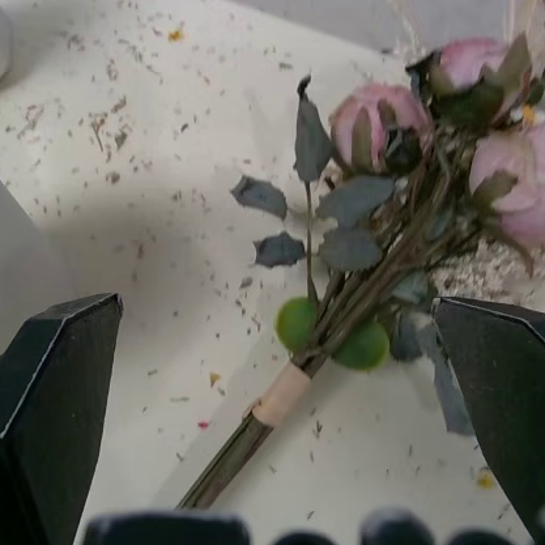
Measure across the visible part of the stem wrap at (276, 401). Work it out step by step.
True span ≈ 2.6 cm
Edge pixels: (261, 422), (301, 371)
Apparent span = √((301 - 261)² + (422 - 371)²) = 65 px
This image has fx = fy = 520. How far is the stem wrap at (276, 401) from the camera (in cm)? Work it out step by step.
Depth = focal length × true span / apparent span = 520 × 2.6 / 65 = 20.8 cm
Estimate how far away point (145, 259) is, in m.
0.25
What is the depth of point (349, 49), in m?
0.32
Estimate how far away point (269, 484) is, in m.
0.21
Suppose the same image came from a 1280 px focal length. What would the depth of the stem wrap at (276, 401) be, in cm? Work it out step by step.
Depth = focal length × true span / apparent span = 1280 × 2.6 / 65 = 51.2 cm
